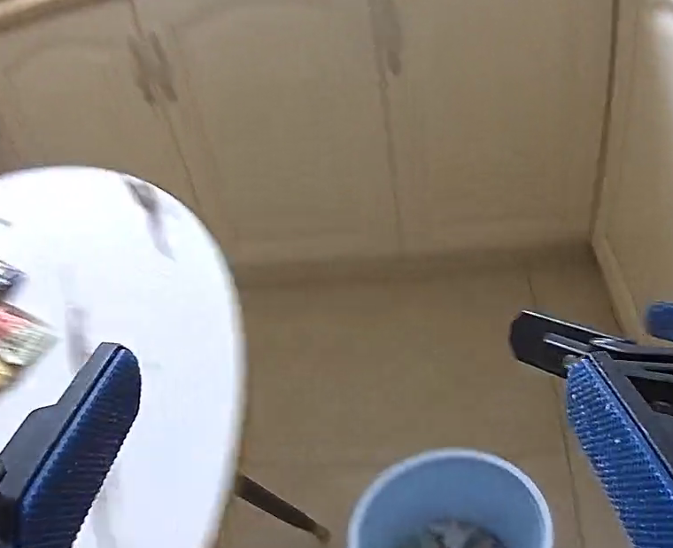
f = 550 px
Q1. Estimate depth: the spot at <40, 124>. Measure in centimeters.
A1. 103.0

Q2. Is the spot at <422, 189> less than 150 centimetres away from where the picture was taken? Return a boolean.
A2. True

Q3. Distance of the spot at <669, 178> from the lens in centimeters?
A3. 70.1

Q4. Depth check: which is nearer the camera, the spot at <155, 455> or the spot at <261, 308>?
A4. spot at <155, 455>

